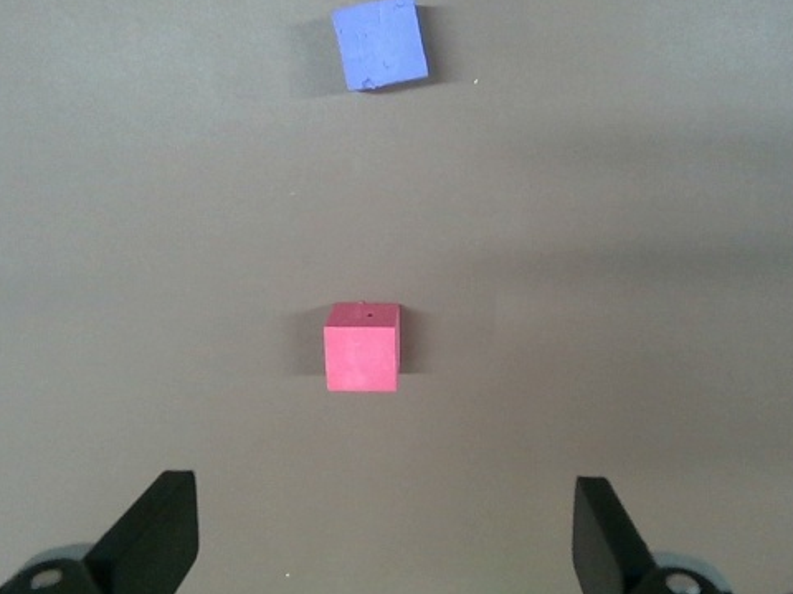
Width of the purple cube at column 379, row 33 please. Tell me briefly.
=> I'd estimate 6.0 centimetres.
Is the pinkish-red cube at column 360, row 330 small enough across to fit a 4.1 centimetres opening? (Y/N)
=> N.
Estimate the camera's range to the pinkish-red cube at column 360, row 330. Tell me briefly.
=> 53.3 centimetres.
